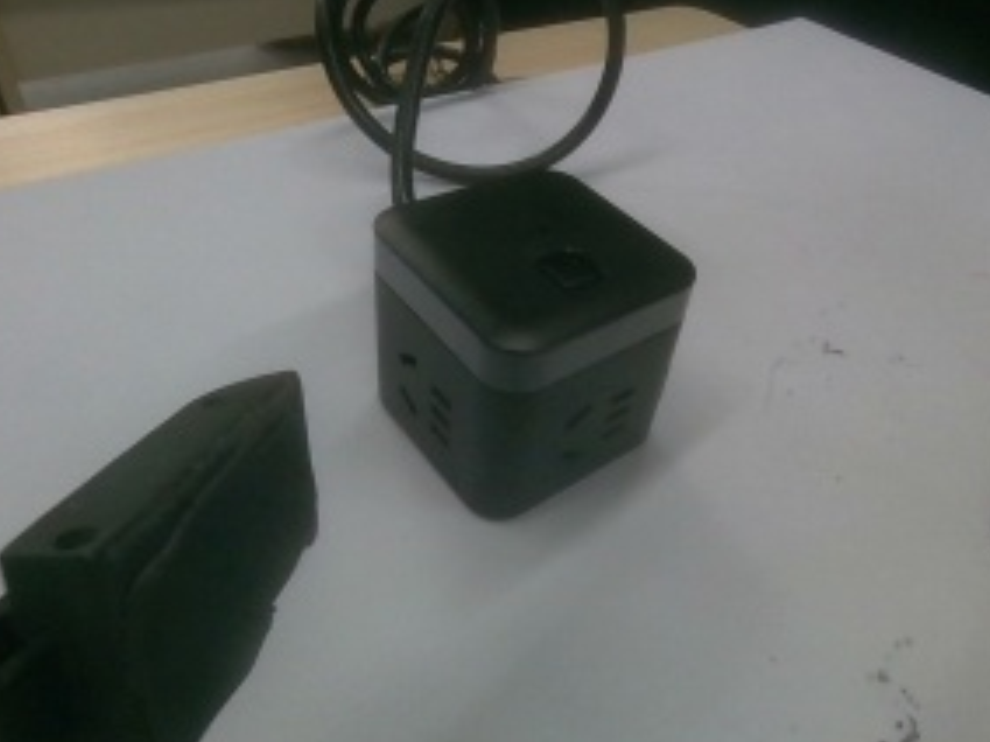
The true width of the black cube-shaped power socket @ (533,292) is 7.3cm.
